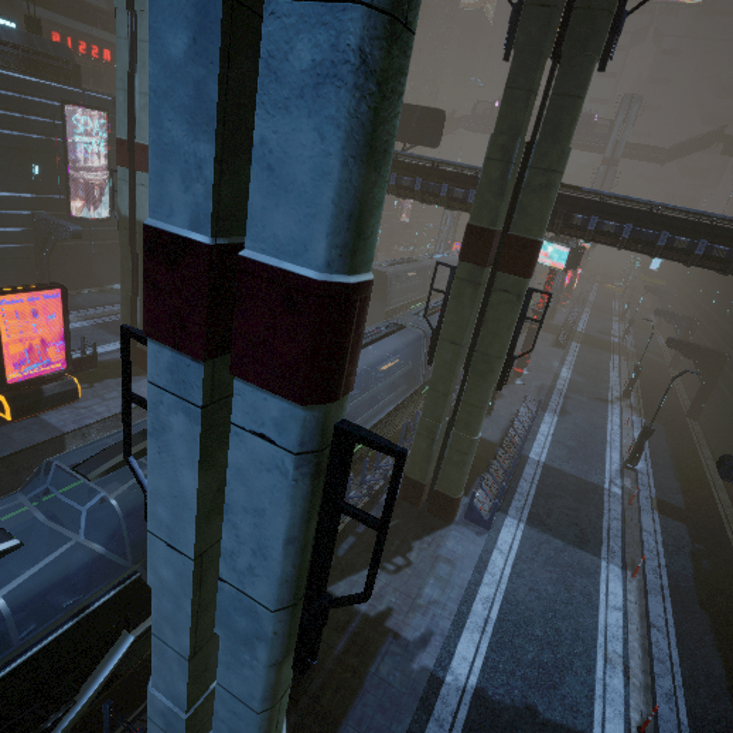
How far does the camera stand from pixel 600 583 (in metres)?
14.9

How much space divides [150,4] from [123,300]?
20.7 meters

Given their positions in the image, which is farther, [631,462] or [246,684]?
[631,462]

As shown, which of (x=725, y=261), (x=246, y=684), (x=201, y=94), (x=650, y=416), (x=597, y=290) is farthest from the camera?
(x=597, y=290)

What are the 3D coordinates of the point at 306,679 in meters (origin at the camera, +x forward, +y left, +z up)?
(10.26, 1.29, -6.90)

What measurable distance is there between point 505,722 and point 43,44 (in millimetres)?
36422

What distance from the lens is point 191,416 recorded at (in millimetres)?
4684

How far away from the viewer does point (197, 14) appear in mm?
3381

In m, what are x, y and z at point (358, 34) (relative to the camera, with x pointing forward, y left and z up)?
(2.87, 0.04, 2.13)

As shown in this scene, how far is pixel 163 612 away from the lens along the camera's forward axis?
612 cm

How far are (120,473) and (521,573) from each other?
12189mm

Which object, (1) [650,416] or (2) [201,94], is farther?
(1) [650,416]

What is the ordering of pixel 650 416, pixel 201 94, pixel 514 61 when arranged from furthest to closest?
pixel 650 416 → pixel 514 61 → pixel 201 94

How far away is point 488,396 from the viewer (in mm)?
14358

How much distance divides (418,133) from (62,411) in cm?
2249

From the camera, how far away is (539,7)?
10.7 metres

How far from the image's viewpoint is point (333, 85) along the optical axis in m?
3.02

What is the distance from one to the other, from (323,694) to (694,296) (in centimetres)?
4997

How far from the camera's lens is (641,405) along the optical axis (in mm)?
30208

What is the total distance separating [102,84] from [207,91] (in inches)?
1883

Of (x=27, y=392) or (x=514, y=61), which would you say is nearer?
(x=514, y=61)

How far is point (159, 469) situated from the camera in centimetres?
520

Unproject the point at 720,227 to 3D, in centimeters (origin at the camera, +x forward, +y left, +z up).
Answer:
(1575, -1309, 515)
